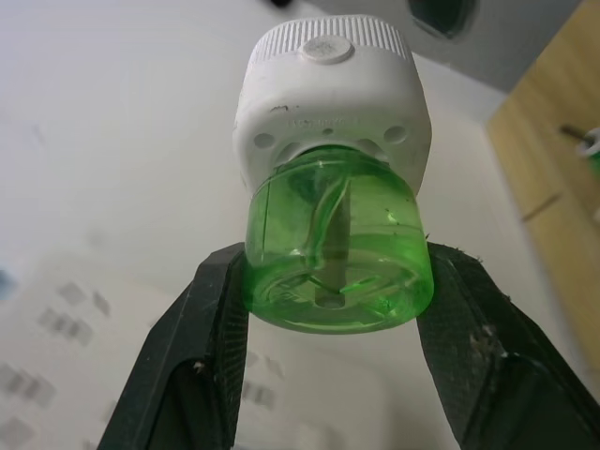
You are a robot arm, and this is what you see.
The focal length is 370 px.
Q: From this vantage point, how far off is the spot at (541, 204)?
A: 0.38 meters
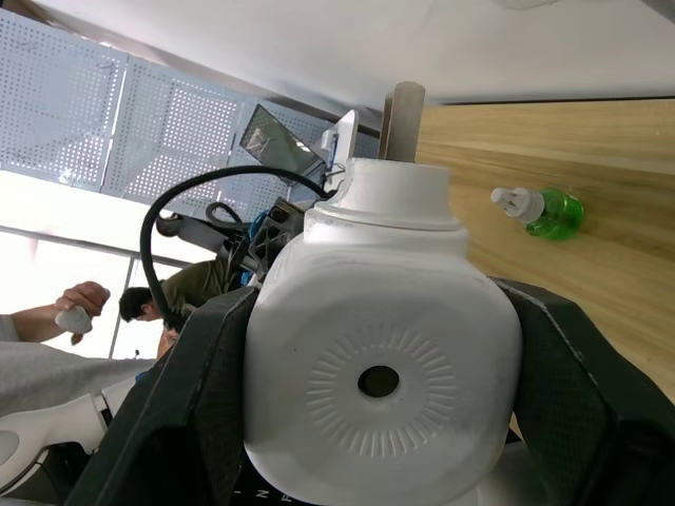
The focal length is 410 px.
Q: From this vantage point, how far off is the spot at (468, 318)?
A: 0.08 meters
